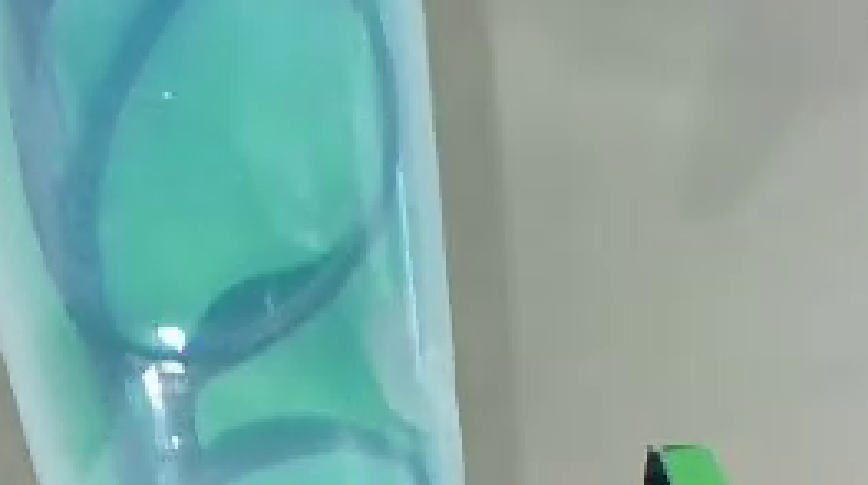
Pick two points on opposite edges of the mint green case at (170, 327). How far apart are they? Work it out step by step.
True size ≈ 6.7 cm
Opposite edges: (1, 346), (447, 297)
Apparent size = √((447 − 1)² + (346 − 297)²) = 449 px
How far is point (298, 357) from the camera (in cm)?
16.5
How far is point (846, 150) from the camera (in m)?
0.19
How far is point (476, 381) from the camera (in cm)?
19.3
